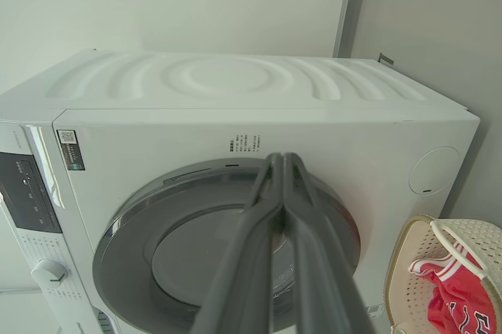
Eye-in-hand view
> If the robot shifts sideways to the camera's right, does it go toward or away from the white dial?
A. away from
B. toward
A
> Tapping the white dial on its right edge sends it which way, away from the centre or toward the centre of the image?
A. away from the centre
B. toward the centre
A
